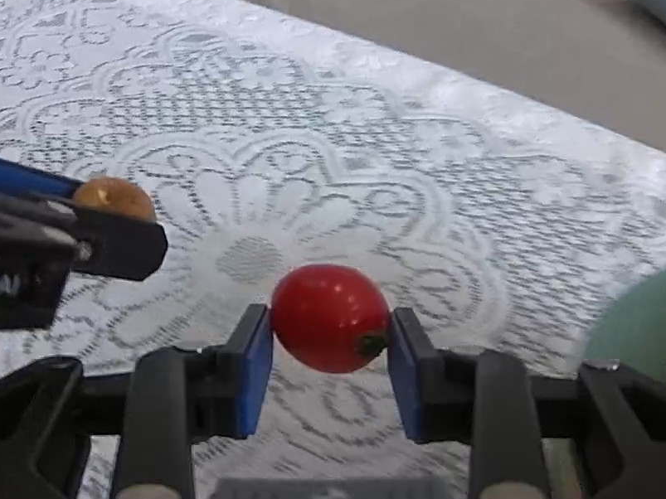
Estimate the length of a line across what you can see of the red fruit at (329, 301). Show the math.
Actual size: about 2.5 cm
Opposite edges: (329, 264), (329, 371)
Size in pixels = 371 - 264 = 107 px
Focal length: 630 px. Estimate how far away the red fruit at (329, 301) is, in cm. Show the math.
Depth = focal length * actual size / size in pixels = 630 * 2.5 / 107 = 14.7 cm
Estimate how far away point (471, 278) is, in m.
0.317
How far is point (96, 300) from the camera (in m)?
0.277
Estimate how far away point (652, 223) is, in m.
0.370
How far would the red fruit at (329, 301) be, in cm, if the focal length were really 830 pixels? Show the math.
Depth = focal length * actual size / size in pixels = 830 * 2.5 / 107 = 19.4 cm
